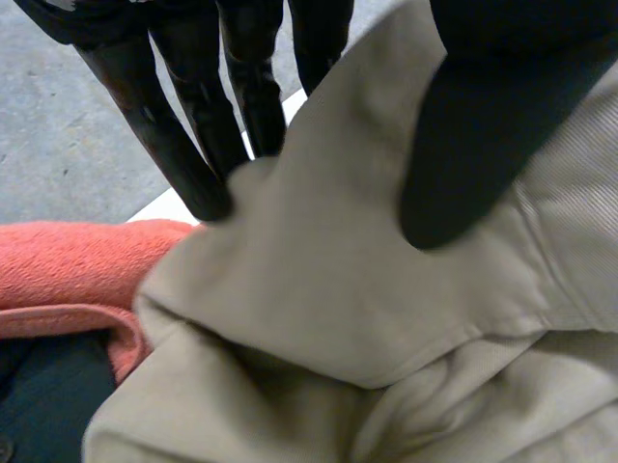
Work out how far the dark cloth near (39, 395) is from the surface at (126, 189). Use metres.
~0.400 metres
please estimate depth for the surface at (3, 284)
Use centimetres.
~19.3 centimetres
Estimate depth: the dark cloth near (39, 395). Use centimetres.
~20.0 centimetres
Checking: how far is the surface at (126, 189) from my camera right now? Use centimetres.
~54.8 centimetres
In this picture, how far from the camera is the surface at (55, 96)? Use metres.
~0.475 metres
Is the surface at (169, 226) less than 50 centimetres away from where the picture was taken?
yes
